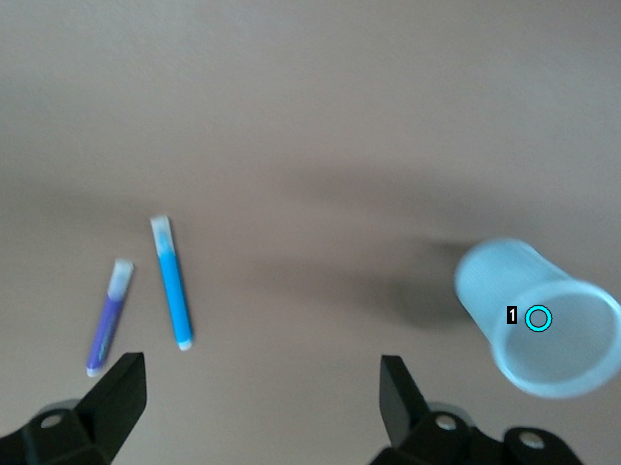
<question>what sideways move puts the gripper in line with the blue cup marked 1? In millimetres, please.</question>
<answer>230 right</answer>
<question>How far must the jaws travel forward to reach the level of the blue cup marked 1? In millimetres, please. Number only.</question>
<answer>180</answer>
